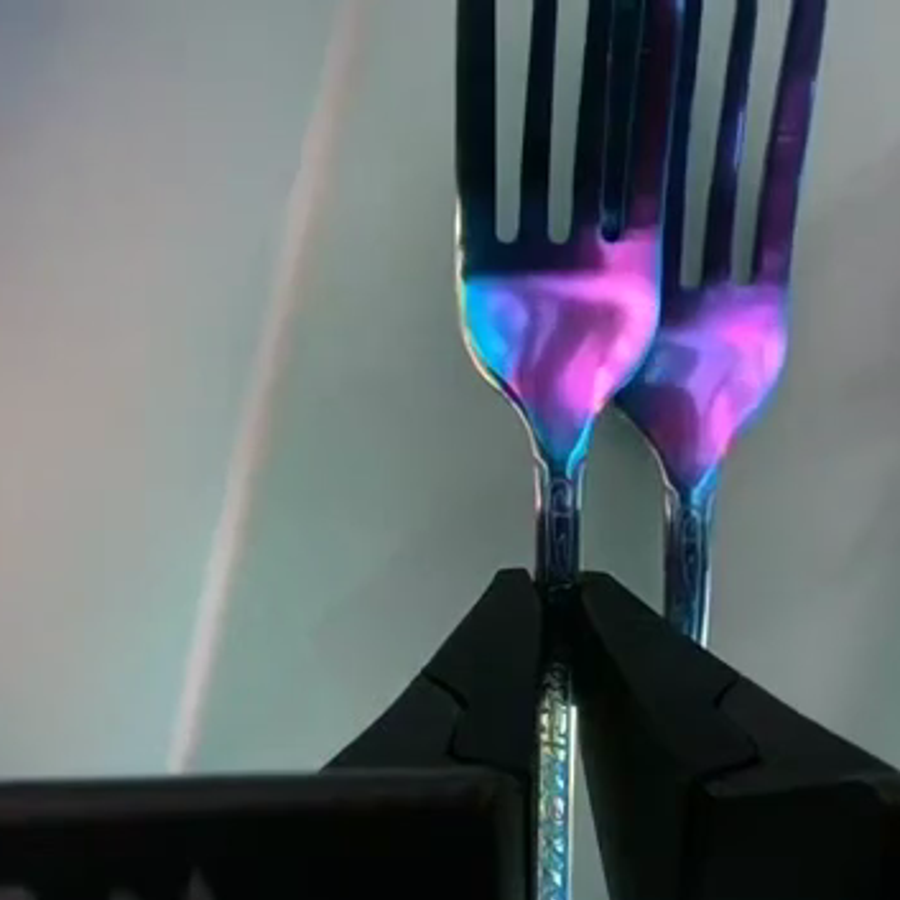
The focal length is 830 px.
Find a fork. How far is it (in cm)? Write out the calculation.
Position in the image: (702, 386)
Endpoints: (662, 305), (785, 326)
Span in the image = sqrt((785 - 662)^2 + (326 - 305)^2) = 125 px
Actual span: about 1.5 cm
Distance from the camera = focal length * actual span / span in the image = 830 * 1.5 / 125 = 10.0 cm
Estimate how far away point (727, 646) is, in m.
0.114
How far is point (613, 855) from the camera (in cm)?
8.1
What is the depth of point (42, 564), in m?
0.125
